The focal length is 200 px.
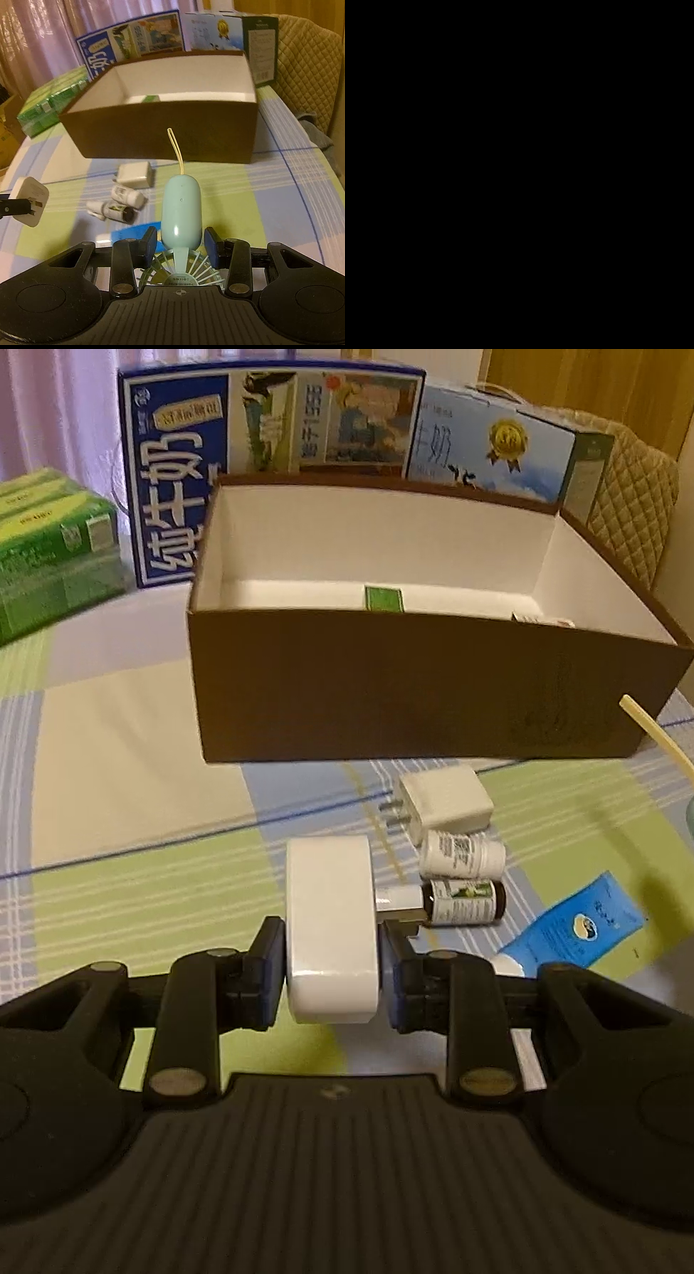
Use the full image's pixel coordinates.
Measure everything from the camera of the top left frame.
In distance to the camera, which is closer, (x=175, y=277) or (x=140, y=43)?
(x=175, y=277)

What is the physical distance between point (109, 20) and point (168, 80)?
3.760ft

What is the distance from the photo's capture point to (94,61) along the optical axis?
1.513ft

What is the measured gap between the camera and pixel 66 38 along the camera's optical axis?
42.80 inches

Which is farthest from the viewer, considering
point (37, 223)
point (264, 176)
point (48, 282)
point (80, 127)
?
point (80, 127)

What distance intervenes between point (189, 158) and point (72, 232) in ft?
0.772

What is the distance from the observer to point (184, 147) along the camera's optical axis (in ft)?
1.042

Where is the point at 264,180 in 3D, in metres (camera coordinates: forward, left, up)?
(0.286, -0.142, -0.012)

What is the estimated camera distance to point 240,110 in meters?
0.239

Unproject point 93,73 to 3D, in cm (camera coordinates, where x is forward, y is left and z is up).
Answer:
(49.0, 23.0, 28.7)

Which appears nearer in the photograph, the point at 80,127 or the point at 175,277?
the point at 175,277

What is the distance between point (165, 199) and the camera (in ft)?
0.480

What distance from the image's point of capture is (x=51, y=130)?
534 millimetres

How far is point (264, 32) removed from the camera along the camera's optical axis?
1.142 feet

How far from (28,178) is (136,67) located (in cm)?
39.2

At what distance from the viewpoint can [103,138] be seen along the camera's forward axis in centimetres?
34.2

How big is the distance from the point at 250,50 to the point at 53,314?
0.517 m
